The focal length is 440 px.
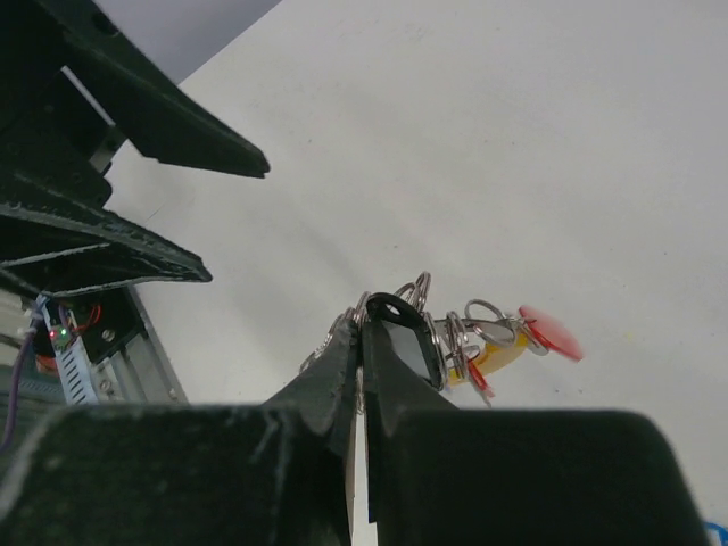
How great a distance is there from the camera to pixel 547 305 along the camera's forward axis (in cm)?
36.2

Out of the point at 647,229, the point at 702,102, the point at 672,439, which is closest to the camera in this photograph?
the point at 672,439

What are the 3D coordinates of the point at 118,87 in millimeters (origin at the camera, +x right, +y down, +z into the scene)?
(-100, -77, 178)

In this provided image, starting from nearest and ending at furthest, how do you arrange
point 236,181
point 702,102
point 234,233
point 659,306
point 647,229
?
point 659,306 → point 647,229 → point 702,102 → point 234,233 → point 236,181

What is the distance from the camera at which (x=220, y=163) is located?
20.1cm

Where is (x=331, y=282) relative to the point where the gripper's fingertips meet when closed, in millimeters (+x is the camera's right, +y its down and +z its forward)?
(-32, -11, 289)

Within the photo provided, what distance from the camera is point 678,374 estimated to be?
12.31 inches

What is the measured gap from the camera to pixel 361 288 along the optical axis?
0.425 metres

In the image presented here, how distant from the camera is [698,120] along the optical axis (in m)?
0.390

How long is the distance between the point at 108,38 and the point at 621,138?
41.3 centimetres

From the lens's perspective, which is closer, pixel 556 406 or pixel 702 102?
pixel 556 406

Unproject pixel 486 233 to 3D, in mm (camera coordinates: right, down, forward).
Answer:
(111, -39, 408)

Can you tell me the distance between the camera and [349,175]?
49.2cm

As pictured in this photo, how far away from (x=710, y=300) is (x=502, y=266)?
15.3 cm

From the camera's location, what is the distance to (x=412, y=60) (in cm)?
54.0

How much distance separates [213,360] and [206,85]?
0.436 meters

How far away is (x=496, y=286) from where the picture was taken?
0.383 m

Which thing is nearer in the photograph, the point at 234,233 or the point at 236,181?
the point at 234,233

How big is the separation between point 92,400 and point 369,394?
50.0 centimetres

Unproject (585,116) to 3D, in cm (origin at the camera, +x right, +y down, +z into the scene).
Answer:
(21.4, -15.6, 42.9)

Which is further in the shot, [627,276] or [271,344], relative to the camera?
[271,344]

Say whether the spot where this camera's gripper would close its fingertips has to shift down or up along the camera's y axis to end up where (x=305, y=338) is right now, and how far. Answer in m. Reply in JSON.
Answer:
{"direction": "down", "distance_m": 0.041}

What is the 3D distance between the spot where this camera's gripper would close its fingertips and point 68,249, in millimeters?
116

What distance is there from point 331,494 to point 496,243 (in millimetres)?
370

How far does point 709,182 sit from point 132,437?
457 mm

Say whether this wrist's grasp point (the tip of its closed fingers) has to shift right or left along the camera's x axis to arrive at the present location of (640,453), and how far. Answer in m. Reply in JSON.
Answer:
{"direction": "right", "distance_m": 0.021}

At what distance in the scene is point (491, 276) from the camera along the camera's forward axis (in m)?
0.389
